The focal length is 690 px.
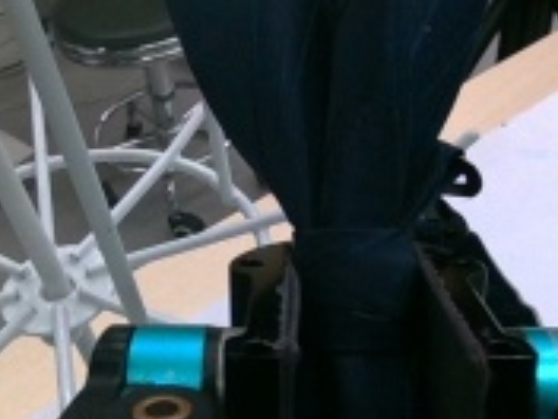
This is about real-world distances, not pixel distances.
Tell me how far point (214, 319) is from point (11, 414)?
126 mm

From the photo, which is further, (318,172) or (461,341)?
(318,172)

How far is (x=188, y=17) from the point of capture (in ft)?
0.32

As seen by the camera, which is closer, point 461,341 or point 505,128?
point 461,341

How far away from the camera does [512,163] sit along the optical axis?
48.6cm

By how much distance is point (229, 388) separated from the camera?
80mm

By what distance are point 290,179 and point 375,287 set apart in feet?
0.07

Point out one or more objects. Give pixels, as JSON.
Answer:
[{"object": "dark navy bow tie", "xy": [334, 93]}]

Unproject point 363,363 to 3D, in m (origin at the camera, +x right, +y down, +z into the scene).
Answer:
(0.012, 0.023, 0.099)

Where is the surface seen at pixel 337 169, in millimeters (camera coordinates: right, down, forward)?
(8, -5, 99)

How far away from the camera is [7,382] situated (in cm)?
40.4

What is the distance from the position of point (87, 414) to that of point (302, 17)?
0.06 meters

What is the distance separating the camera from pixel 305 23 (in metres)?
0.10

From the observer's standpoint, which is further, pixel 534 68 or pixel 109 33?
pixel 109 33

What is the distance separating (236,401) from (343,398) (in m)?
0.02

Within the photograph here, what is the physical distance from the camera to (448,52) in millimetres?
97

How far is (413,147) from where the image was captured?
10.0 cm

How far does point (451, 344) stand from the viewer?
85 mm
